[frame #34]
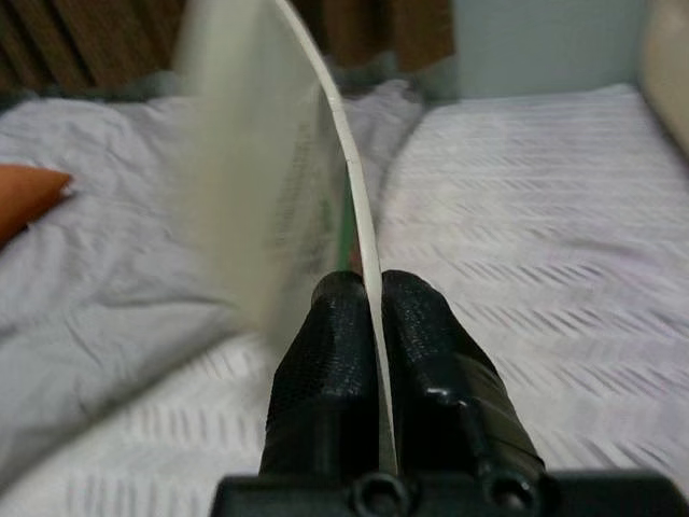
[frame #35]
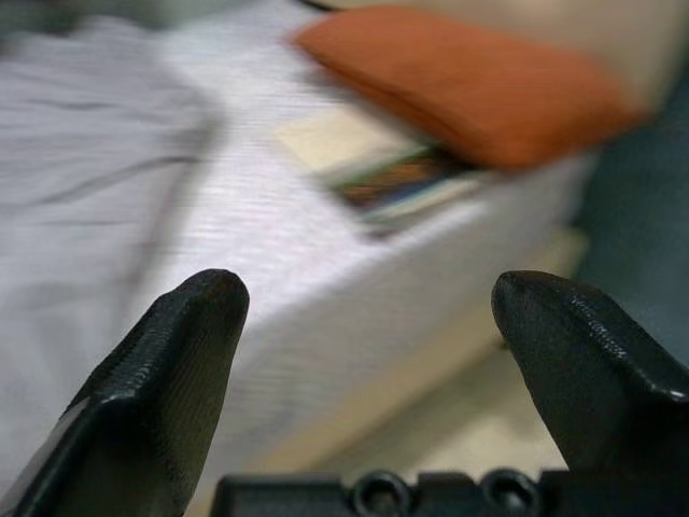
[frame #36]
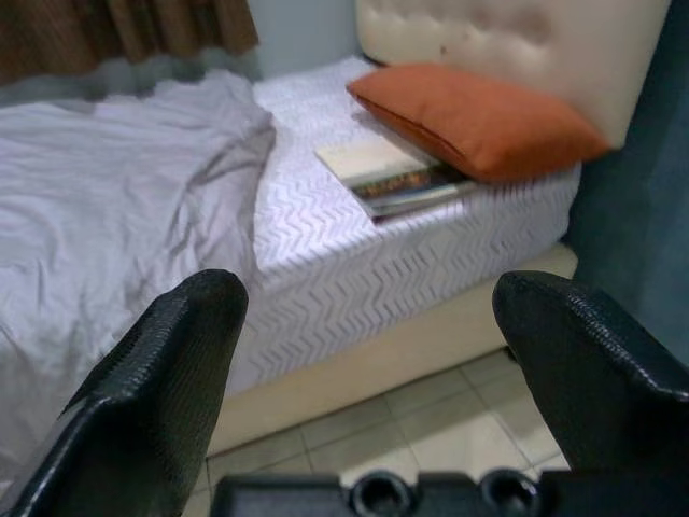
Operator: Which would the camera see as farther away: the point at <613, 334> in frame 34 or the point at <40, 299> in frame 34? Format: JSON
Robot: {"estimate": "point at <40, 299> in frame 34"}
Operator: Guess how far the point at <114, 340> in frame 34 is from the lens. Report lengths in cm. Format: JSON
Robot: {"estimate_cm": 47.8}
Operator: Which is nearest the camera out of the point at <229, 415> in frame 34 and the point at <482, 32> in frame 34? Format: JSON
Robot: {"estimate": "point at <229, 415> in frame 34"}
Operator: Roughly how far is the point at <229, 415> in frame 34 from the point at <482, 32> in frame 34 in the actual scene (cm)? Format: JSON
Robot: {"estimate_cm": 81.7}
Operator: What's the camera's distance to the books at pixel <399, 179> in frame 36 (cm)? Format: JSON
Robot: {"estimate_cm": 73.2}
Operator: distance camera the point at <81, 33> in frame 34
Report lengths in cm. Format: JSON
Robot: {"estimate_cm": 101.2}
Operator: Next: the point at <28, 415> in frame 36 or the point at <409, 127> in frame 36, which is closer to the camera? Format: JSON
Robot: {"estimate": "point at <28, 415> in frame 36"}
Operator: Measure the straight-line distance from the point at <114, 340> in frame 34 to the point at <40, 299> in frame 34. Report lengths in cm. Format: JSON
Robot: {"estimate_cm": 20.1}
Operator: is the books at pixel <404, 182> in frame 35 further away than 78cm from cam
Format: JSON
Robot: {"estimate": false}
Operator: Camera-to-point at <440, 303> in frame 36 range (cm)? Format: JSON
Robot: {"estimate_cm": 74.4}
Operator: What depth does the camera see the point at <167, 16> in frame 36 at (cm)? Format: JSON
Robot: {"estimate_cm": 110.3}
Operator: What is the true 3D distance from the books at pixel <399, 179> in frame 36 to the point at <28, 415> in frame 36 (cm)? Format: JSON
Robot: {"estimate_cm": 61.7}
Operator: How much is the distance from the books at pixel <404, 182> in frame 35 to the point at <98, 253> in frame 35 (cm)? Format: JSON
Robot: {"estimate_cm": 33.8}
